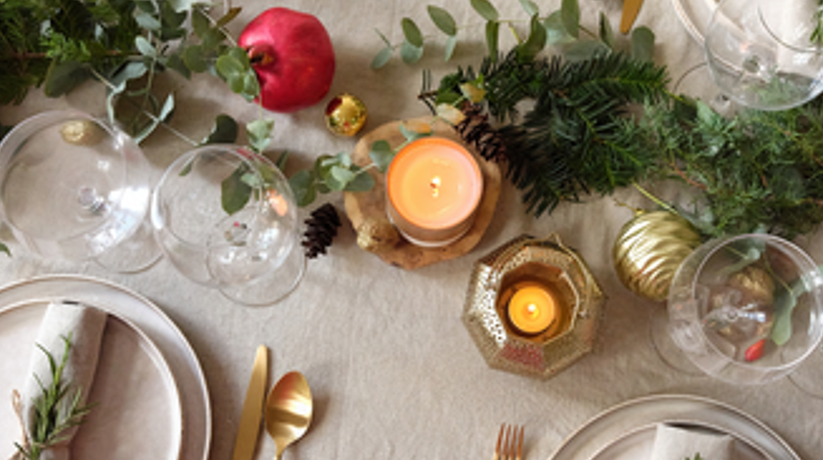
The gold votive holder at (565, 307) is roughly 9.7 centimetres across.
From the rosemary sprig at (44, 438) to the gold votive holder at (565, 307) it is 36.7 centimetres.
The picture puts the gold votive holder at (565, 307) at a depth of 63.9 centimetres.
